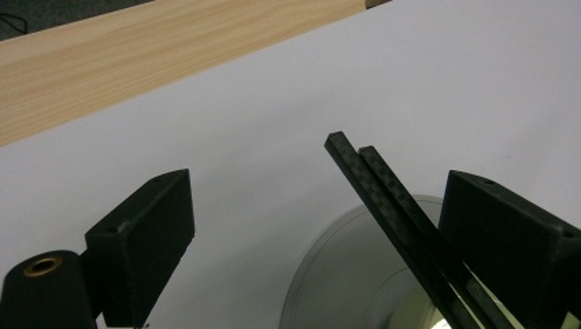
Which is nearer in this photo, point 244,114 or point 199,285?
point 199,285

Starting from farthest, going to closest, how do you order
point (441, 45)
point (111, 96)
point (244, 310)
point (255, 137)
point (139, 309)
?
1. point (441, 45)
2. point (111, 96)
3. point (255, 137)
4. point (244, 310)
5. point (139, 309)

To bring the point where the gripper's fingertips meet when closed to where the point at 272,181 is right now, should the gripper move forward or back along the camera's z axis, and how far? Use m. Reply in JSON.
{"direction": "forward", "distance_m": 0.057}

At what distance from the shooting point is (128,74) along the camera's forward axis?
20.8cm

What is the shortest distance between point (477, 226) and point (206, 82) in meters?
0.17

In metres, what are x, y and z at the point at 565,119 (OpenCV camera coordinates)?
(0.204, -0.033, 0.219)

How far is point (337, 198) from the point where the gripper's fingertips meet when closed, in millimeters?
62

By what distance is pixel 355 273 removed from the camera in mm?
152

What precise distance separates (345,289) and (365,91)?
0.13m

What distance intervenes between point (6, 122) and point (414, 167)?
0.842ft

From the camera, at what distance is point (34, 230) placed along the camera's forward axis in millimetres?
144

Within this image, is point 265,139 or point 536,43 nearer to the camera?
point 265,139

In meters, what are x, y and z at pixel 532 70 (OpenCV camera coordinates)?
(0.193, -0.075, 0.235)

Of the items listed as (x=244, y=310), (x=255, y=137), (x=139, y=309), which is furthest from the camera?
(x=255, y=137)

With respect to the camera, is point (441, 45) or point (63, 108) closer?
point (63, 108)

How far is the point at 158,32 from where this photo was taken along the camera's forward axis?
22.5 cm

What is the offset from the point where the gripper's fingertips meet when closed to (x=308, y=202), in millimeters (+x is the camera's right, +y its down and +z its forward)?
(1, 14, 55)

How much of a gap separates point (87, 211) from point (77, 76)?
4.24 inches

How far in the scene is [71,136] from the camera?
0.17 m

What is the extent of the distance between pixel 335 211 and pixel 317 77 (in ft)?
0.31

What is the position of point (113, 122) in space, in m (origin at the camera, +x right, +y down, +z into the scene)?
(-0.103, -0.024, 0.171)

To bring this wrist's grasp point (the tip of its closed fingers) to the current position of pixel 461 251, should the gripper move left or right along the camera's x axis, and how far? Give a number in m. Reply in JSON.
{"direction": "right", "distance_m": 0.040}

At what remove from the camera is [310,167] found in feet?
0.58

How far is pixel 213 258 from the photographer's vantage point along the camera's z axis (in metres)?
0.15

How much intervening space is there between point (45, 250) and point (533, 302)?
188mm

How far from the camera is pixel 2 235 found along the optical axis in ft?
0.47

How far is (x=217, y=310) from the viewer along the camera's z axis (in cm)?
14.1
